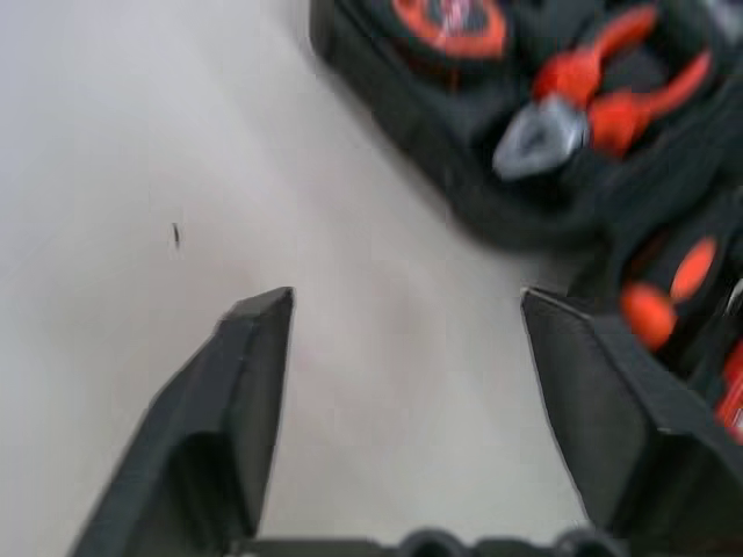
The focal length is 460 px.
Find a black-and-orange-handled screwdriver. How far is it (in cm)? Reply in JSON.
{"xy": [675, 287], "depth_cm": 14.9}
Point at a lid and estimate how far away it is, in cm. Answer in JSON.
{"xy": [184, 496], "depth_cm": 6.4}
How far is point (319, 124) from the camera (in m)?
0.158
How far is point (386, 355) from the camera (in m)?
0.133
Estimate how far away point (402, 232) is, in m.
0.150
